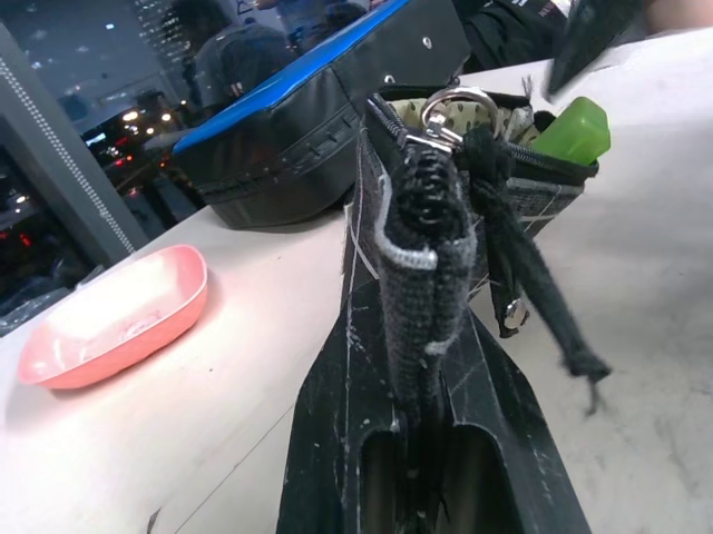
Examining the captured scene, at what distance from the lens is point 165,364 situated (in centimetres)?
32.3

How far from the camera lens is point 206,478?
0.715ft

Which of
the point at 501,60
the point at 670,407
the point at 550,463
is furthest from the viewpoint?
the point at 501,60

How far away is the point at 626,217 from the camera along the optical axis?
0.255 metres

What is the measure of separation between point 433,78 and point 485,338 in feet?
1.641

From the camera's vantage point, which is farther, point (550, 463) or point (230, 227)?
point (230, 227)

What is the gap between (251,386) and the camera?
26.6 centimetres

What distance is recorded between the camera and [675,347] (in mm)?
179

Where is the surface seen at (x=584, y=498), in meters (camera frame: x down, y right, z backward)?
(0.077, 0.077, -0.147)

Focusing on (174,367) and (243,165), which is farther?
(243,165)

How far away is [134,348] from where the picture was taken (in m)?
0.318

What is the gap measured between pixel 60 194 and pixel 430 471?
3.041 ft

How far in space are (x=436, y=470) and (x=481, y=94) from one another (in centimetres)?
11.1

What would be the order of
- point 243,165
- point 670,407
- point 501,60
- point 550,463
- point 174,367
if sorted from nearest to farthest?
1. point 550,463
2. point 670,407
3. point 174,367
4. point 243,165
5. point 501,60

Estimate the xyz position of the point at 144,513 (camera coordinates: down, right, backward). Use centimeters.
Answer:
(11.9, -10.4, -21.4)

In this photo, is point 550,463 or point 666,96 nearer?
point 550,463

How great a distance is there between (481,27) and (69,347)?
2.715ft

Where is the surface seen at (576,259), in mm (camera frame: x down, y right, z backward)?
(-6, 122, -242)

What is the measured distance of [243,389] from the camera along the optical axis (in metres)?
0.265

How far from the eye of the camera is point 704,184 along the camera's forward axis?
0.828 feet

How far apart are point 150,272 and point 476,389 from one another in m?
0.406

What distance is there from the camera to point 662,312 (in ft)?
0.639

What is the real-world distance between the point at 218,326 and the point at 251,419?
116 mm
